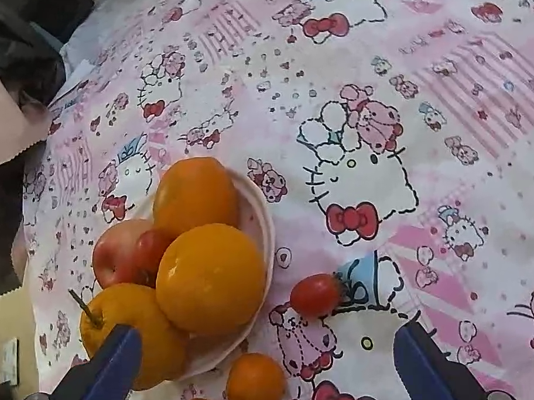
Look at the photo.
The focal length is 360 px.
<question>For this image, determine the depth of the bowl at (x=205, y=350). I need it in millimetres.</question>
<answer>~266 mm.</answer>
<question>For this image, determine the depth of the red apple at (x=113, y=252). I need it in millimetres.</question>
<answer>~292 mm.</answer>
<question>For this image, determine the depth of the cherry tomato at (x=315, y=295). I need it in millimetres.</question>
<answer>~238 mm.</answer>
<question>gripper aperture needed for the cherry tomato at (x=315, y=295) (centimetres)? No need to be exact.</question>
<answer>~4 cm.</answer>
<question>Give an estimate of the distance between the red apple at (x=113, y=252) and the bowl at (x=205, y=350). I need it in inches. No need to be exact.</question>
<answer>~5 in.</answer>
